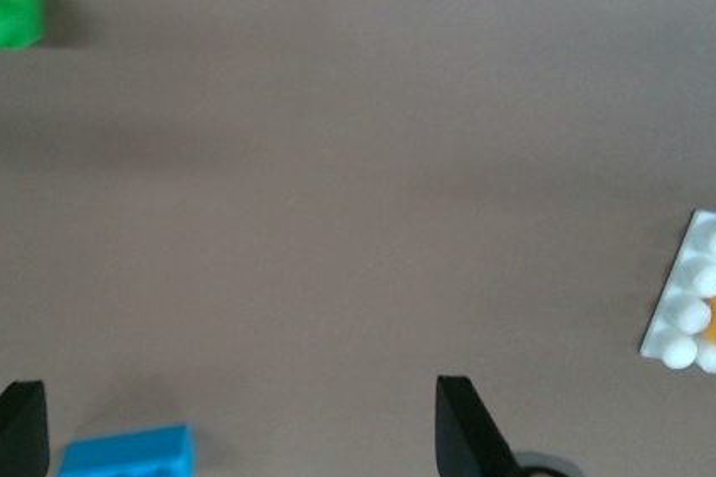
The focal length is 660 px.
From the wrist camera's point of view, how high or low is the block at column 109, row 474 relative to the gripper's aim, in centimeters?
down: 20.4
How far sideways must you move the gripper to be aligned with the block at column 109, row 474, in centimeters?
left: 11.8
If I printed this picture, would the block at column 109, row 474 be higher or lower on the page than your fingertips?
lower
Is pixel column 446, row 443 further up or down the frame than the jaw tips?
down
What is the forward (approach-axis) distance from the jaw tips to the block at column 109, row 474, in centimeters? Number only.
29.0
